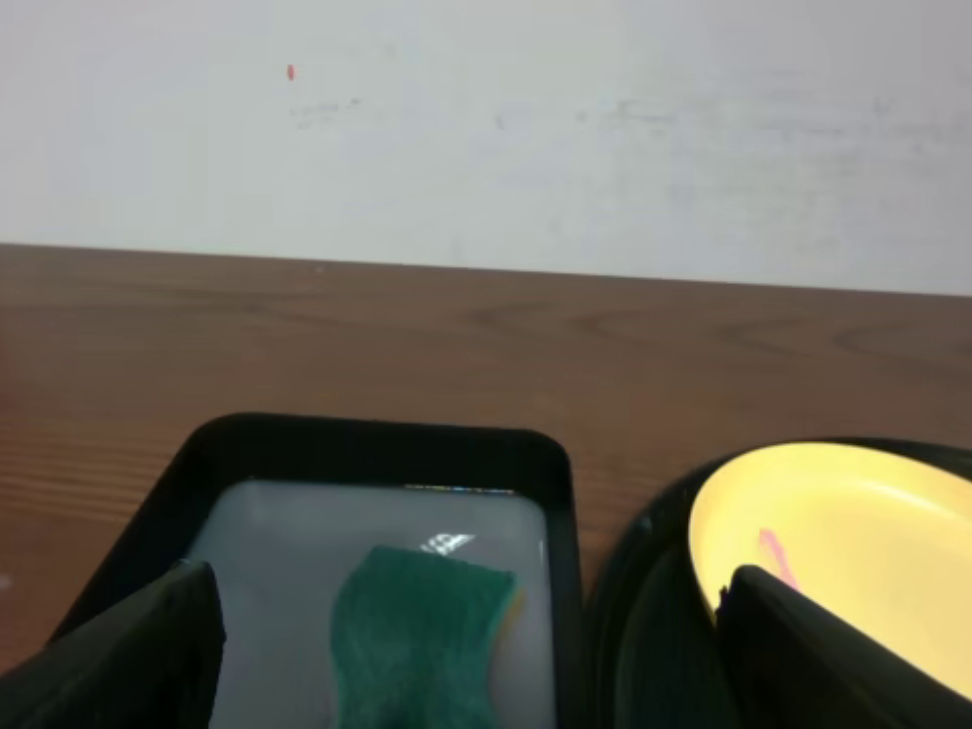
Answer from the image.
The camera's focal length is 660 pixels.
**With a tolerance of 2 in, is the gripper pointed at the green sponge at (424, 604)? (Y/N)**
N

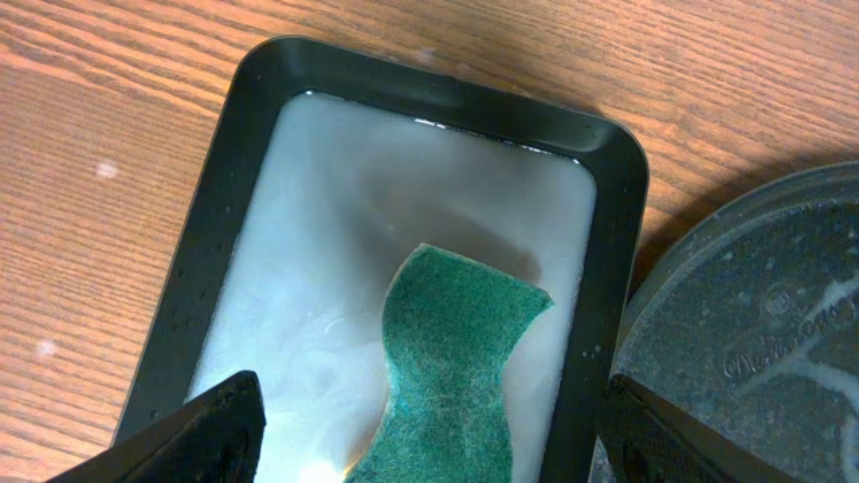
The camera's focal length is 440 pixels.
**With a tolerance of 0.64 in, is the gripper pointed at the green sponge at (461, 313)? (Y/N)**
N

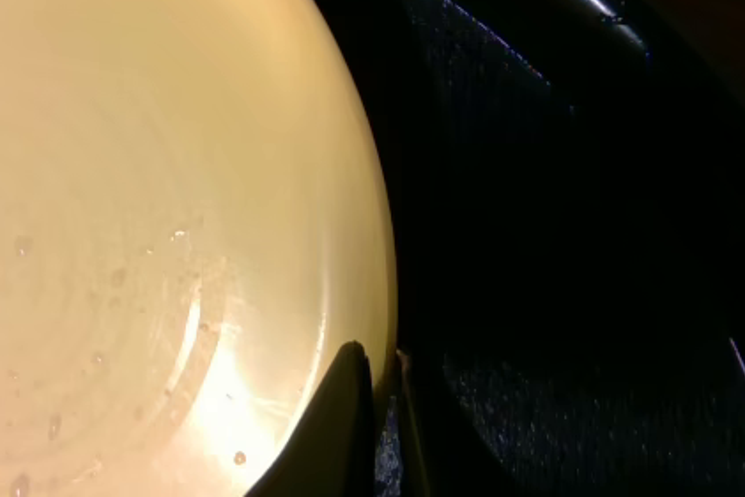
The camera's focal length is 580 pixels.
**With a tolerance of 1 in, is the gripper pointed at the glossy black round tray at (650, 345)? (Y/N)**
N

